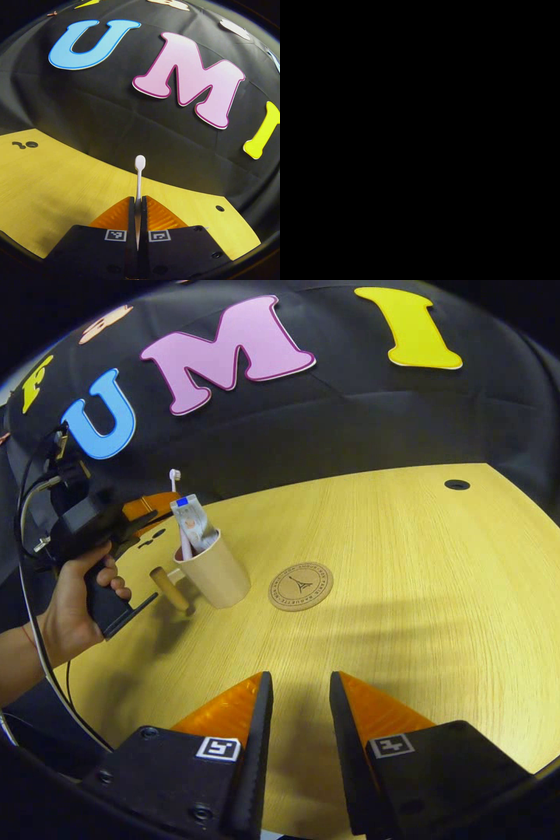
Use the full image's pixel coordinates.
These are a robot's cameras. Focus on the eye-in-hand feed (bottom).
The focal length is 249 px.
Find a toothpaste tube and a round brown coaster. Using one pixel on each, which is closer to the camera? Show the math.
Toothpaste tube: at (188, 516), depth ≈ 29.4 cm
Round brown coaster: at (301, 586), depth ≈ 32.7 cm
Depths: 29.4 < 32.7
Closer: toothpaste tube
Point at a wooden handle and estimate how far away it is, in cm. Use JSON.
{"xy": [168, 588], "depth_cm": 31.8}
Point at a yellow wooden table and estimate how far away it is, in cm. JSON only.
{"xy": [434, 591], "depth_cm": 24.4}
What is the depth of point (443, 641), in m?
0.19
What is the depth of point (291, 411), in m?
0.46
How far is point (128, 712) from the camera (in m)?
0.22
